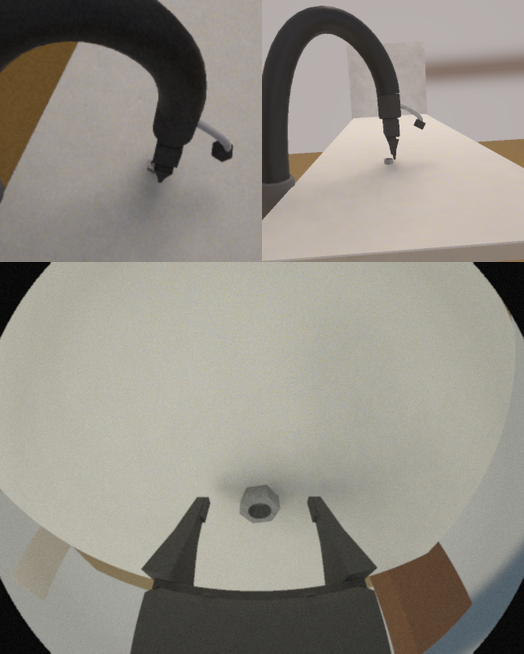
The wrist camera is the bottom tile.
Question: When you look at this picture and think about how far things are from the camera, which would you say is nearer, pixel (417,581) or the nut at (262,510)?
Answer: the nut at (262,510)

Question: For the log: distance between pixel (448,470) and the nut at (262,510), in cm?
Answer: 23.3 centimetres

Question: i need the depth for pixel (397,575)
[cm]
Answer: 76.7 centimetres

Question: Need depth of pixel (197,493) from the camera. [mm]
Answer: 130 millimetres

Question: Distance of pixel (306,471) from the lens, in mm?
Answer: 123 millimetres

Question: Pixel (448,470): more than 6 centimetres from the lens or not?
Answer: yes

